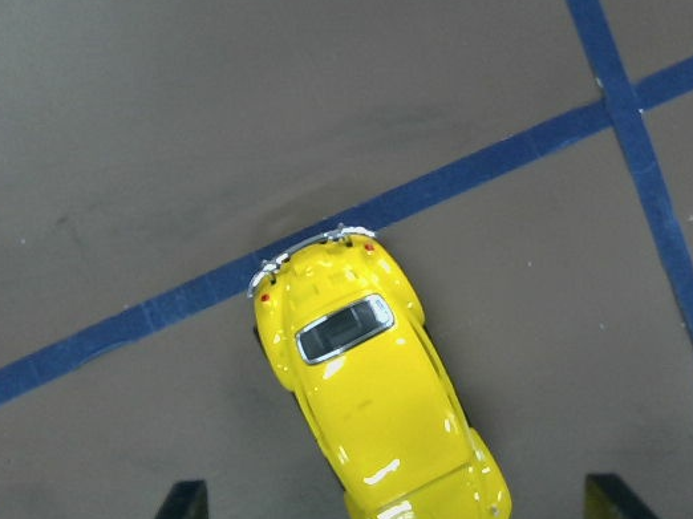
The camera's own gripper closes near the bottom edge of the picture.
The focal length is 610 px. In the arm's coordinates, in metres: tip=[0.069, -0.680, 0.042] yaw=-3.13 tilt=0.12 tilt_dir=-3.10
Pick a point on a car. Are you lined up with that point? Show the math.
Car: pixel (341, 335)
Where the gripper would land: (388, 483)
Gap right in the picture ≈ -0.012 m
Gap up in the picture ≈ 0.040 m
Picture right, in the arm's axes = (cos(yaw), sin(yaw)) = (cos(-3.13), sin(-3.13)) = (-1.000, -0.012)
Picture up, in the arm's axes = (-sin(yaw), cos(yaw)) = (0.012, -1.000)
Move = gap right × picture right + gap up × picture up = -0.012 × (-1.000, -0.012) + 0.040 × (0.012, -1.000) = (0.012, -0.040) m
Target = tip + move = (0.069, -0.680) + (0.012, -0.040) = (0.081, -0.720) m
Length of the move = √(0.012² + (-0.040)²) = 0.042 m
Lined up (within 0.02 m)? 0.042 ≥ 0.02, so no
